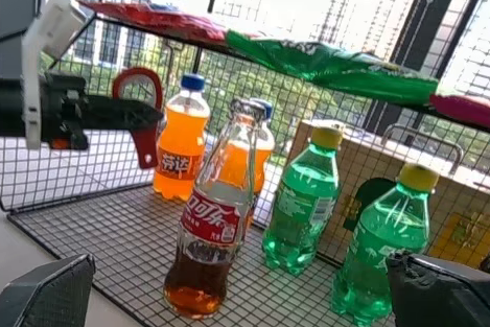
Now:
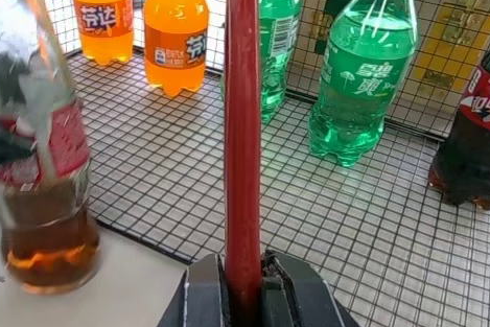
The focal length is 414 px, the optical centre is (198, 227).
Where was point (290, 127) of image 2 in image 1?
[316, 284]
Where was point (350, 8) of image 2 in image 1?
[378, 202]
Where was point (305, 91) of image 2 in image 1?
[332, 256]
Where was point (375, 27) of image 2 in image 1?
[396, 220]
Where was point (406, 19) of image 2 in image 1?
[421, 220]
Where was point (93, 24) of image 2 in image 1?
[169, 167]
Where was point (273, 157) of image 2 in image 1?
[298, 304]
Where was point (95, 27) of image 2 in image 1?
[170, 170]
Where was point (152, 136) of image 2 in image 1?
hidden
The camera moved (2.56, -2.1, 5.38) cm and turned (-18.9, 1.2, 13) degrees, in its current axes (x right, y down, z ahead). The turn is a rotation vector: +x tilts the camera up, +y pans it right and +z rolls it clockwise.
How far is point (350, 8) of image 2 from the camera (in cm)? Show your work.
In image 1: (378, 202)
Lens distortion: small
Without the rotation = (378, 202) rotated by (18.9, -1.2, -13) degrees = (357, 15)
Disparity in x = 357 - 350 = 7 px, too small to triangulate
Depth: about 29.2 cm
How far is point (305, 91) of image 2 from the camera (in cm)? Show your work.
In image 1: (332, 256)
Lens distortion: small
Without the rotation = (332, 256) rotated by (18.9, -1.2, -13) degrees = (315, 87)
Disparity in x = 315 - 305 = 10 px
Pixels from centre = 315 - 198 = 117 px
Depth = (focal length * move right - pixels from centre * move ahead) / disparity = (414 * 2.56 - 117 * 5.38) / 10 = (1059.84 - 629.46) / 10 = 430.38 / 10 = 43.0 cm
